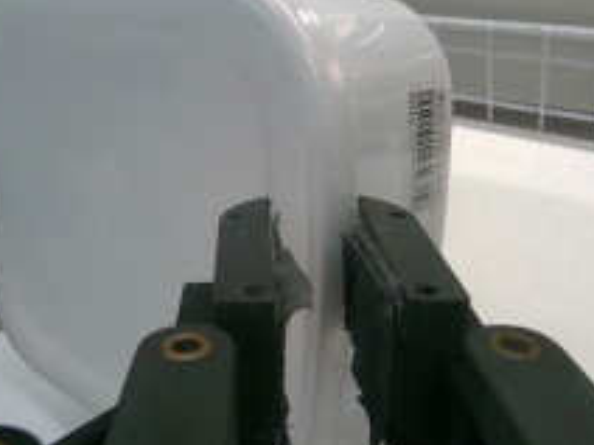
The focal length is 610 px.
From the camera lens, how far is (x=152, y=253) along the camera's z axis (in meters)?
0.159

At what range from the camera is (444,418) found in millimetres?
80

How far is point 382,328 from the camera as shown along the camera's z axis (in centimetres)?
8.2

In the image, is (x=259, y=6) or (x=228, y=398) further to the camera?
(x=259, y=6)

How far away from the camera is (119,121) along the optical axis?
146 mm

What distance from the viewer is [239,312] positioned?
0.246 feet

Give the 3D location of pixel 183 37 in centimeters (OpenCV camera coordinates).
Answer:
(-2.2, -3.6, 11.7)

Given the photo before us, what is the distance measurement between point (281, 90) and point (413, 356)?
49 mm

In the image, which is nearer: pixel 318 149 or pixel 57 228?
pixel 318 149

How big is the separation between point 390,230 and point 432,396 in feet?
0.086

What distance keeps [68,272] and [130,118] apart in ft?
0.192

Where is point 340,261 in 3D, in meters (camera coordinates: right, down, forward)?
(0.008, 0.007, 0.110)

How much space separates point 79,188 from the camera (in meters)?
0.164

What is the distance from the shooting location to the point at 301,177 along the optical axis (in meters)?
0.104

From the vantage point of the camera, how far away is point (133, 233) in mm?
160

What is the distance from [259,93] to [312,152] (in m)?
0.016

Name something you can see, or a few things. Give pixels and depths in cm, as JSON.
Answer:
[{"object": "container", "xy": [130, 174], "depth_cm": 15.3}]

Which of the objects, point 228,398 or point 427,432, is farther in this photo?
point 427,432
